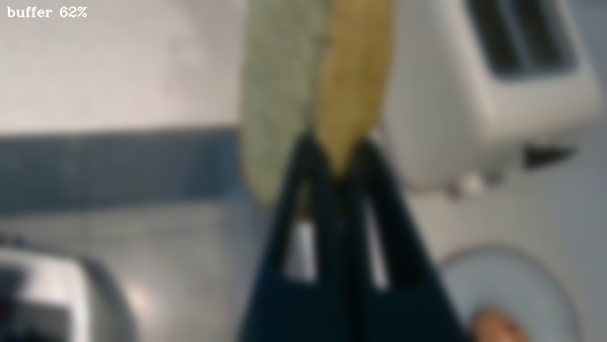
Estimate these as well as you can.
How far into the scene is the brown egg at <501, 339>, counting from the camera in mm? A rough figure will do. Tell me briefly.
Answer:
The depth is 436 millimeters.
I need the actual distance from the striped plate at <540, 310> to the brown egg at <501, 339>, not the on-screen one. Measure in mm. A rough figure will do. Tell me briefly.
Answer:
About 82 millimeters, straight-line.
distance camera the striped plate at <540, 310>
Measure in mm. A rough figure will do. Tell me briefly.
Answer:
Approximately 488 millimeters.
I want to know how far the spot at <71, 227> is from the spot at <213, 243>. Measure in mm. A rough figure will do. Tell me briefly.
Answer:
~365 millimeters
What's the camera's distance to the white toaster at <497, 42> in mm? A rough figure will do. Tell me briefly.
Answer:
Close to 366 millimeters.
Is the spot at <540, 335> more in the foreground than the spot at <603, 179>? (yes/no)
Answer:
Yes
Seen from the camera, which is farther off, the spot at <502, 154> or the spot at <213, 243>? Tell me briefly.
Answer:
The spot at <213, 243> is the more distant one.
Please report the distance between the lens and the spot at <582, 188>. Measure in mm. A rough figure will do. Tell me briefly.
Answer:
568 millimeters, roughly.
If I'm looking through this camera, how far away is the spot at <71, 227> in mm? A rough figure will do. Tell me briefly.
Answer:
Close to 1189 millimeters.
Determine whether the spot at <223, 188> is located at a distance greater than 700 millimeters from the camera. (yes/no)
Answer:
Yes
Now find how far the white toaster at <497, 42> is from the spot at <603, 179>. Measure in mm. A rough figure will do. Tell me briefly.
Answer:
About 324 millimeters.
